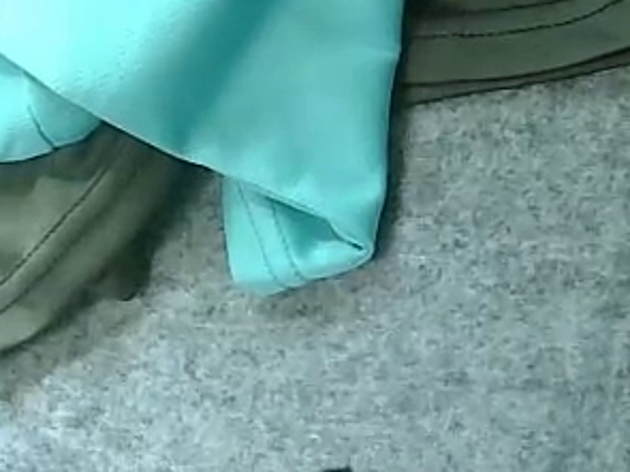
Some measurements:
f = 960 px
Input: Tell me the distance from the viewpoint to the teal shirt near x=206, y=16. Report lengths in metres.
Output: 0.237 m
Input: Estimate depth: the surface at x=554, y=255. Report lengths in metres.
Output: 0.241 m
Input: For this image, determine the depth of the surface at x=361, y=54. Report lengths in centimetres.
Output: 24.6 cm
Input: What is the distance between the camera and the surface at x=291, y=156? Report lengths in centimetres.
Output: 24.9 cm
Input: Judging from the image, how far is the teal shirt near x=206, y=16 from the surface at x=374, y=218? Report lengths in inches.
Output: 2.5 in
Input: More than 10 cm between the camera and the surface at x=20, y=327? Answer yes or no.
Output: yes
